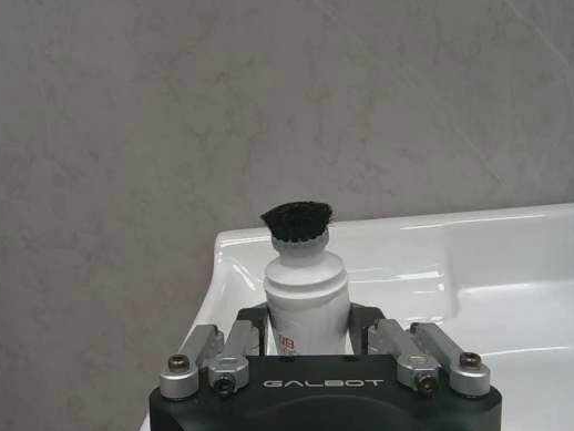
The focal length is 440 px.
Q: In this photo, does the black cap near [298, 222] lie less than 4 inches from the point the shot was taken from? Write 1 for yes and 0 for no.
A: 0
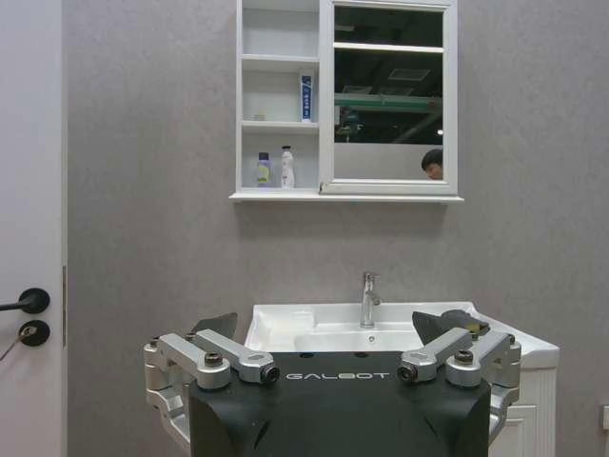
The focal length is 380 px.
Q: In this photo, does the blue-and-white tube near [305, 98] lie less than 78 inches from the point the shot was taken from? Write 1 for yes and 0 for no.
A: 1
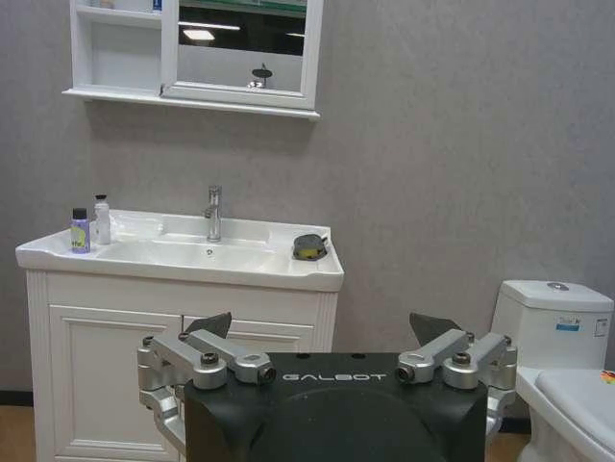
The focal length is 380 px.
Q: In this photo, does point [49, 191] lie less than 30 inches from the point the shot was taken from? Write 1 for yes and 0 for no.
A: 0
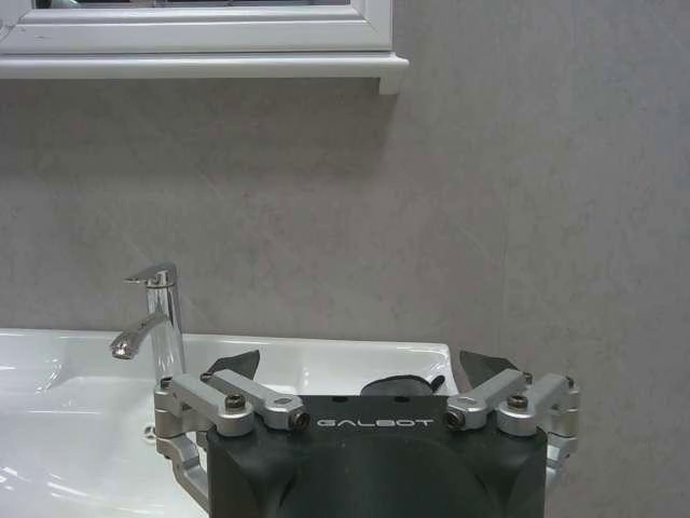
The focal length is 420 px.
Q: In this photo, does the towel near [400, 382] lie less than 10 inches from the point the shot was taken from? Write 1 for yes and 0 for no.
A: 0
